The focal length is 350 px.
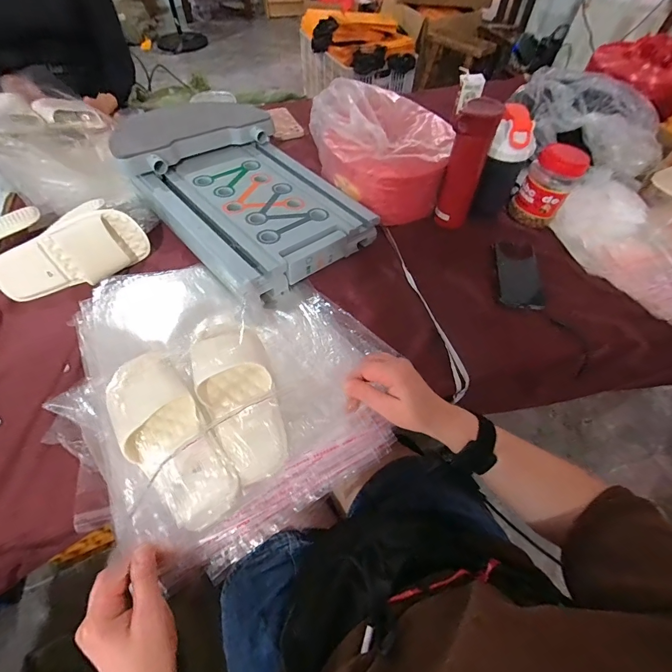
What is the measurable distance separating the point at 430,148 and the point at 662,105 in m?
0.891

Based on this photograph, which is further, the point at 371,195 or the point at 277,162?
the point at 277,162

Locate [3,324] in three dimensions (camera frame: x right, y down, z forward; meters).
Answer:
(-0.559, -0.020, 0.594)

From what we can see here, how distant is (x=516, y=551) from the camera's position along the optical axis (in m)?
0.478

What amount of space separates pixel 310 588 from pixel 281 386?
0.253 m

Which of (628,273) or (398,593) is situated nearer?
(398,593)

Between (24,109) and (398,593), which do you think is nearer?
(398,593)

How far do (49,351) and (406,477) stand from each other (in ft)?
1.972

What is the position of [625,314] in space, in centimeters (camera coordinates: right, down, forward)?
(53.2, -4.0, 64.9)

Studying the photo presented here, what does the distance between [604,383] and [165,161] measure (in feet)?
3.374

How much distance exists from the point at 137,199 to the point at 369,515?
2.555ft

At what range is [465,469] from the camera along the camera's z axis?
422 millimetres

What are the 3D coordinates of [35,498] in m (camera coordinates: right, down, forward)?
(-0.385, 0.208, 0.452)

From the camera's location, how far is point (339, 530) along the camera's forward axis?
1.606ft

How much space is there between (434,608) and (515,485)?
0.164m

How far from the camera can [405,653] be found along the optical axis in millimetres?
319

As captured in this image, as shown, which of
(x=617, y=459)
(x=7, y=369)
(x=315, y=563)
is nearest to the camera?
(x=315, y=563)

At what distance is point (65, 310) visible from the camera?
62.4 cm

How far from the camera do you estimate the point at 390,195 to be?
722 millimetres

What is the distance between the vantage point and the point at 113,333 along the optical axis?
1.728ft

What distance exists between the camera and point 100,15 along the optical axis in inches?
39.82

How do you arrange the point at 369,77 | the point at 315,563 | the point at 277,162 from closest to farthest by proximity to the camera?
the point at 315,563 → the point at 277,162 → the point at 369,77

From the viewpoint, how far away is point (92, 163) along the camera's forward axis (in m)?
0.739
